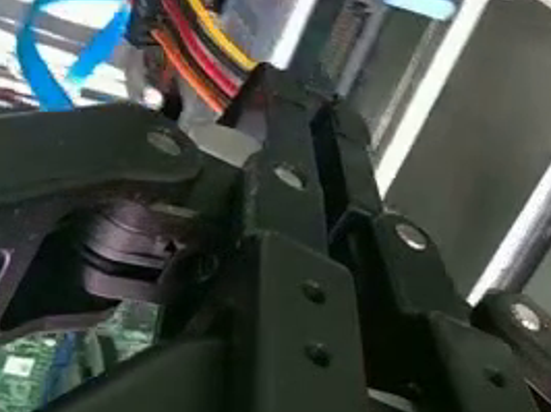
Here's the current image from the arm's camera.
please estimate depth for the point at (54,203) Approximately 9 centimetres.
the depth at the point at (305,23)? Approximately 20 centimetres.
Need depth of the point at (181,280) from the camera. Approximately 11 centimetres.
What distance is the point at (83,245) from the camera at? Approximately 11 centimetres.
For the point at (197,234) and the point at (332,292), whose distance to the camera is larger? The point at (197,234).
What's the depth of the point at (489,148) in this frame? Approximately 28 centimetres.
